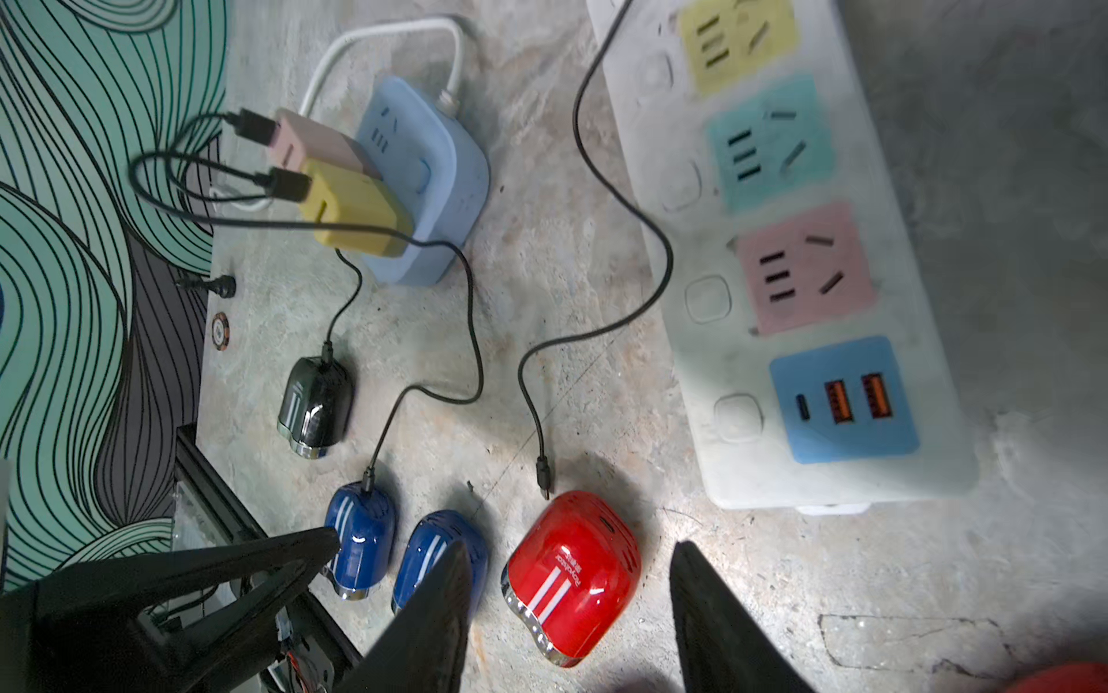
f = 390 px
If the two vertical halves of the frame changed places, would the blue shaver at x=360, y=546 be found to the right of the centre line?
Yes.
Would `dist(the red shaver at x=572, y=576) > dist(the black shaver at x=314, y=406)` evaluate to true, with dist measured from the camera?
No.
Slicing the image top to bottom at a point between the white power strip at x=779, y=271 and the black shaver at x=314, y=406, would the black shaver at x=314, y=406 be in the right or left half?
Left.
Assuming the blue shaver at x=360, y=546 and the red shaver at x=572, y=576 were identical in real size, which would cover more pixels, the blue shaver at x=360, y=546 or the red shaver at x=572, y=576?
The red shaver.
Suppose a toss meant for the white power strip at x=779, y=271 hit the red shaver at x=572, y=576 instead. Did it go wide to the left or right of the target, as seen by the camera?
Left.
I want a half-size crop that excludes the blue shaver at x=360, y=546. Which half do I discard, right or left?
Left.
